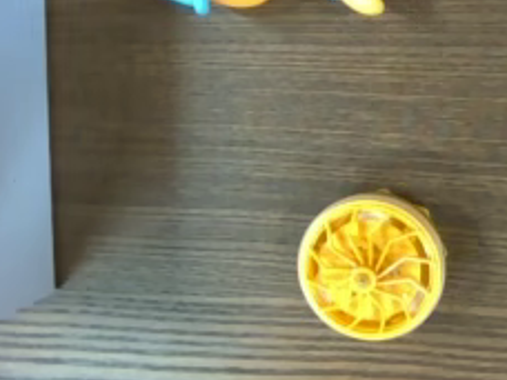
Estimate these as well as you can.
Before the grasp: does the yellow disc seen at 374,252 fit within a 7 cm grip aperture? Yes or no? Yes
